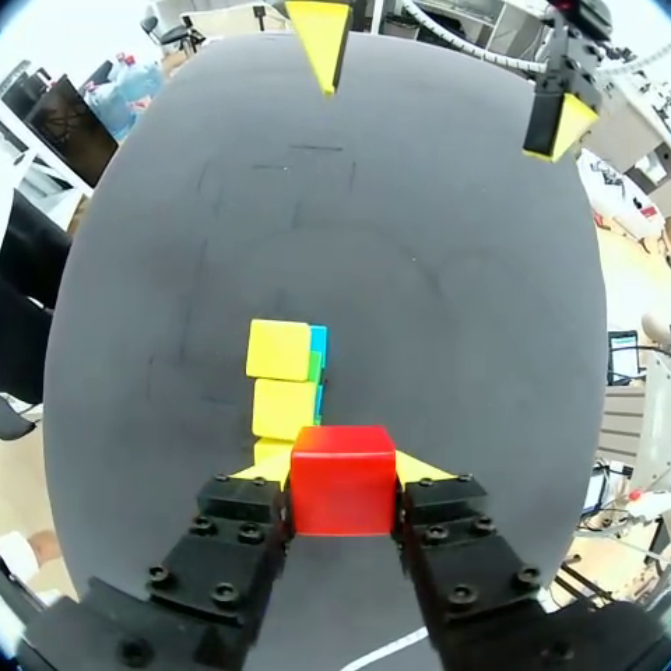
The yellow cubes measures 4 centimeters across.
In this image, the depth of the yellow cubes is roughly 15 centimeters.
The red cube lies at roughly 8 centimeters from the camera.
